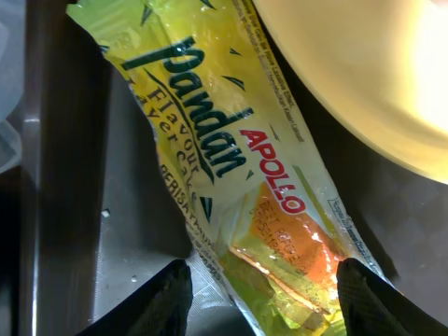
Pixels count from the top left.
Q1. The snack wrapper at (271, 229): how far in front of the fingers, along the direction the hand points (cm)? Roughly is fine.
A1. Measured along the approach axis, the fingertips are short of the snack wrapper at (271, 229) by 1 centimeter.

Q2. According to the camera on the gripper, do we move up or down to point at the snack wrapper at (271, 229)?
A2. In the wrist camera frame, the gripper points at the snack wrapper at (271, 229) by going up.

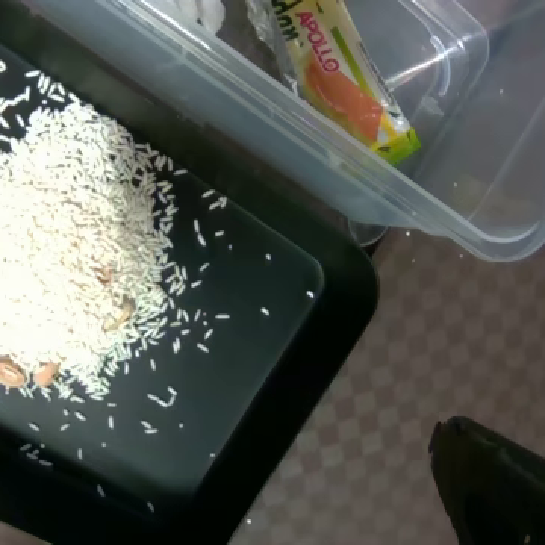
Q3. The black tray at (244, 421): how far in front of the fingers, along the direction the hand points (cm)? Roughly is fine.
A3. Measured along the approach axis, the fingertips are short of the black tray at (244, 421) by 13 centimeters.

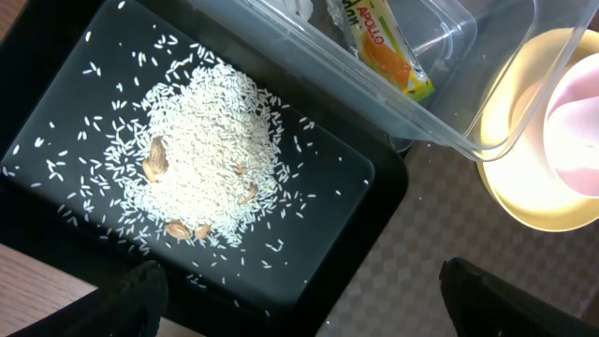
Q4. The black tray at (329, 239): how far in front of the fingers, along the direction the hand points (cm)? Roughly is fine.
A4. Measured along the approach axis, the fingertips are short of the black tray at (329, 239) by 14 centimeters.

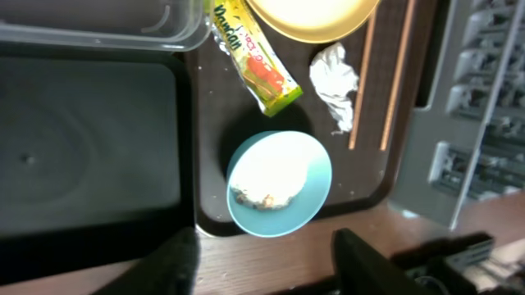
Q5. The snack wrapper at (274, 88): how far in front of the fingers, along the direction the hand points (cm)? Roughly is fine.
A5. Measured along the approach axis, the fingertips are short of the snack wrapper at (274, 88) by 21 centimeters.

